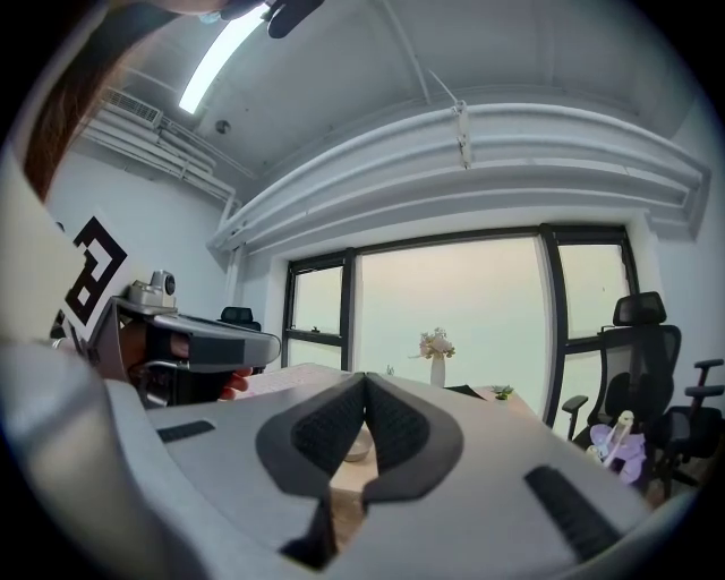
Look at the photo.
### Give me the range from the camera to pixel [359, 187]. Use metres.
approx. 1.076 metres

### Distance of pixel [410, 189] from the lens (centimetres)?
approx. 112.5 centimetres

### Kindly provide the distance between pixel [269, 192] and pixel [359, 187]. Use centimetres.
approx. 70.9 centimetres

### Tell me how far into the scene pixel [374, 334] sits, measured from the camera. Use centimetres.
approx. 150.5 centimetres

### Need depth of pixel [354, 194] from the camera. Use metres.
approx. 1.169 metres

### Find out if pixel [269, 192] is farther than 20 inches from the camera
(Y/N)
Y

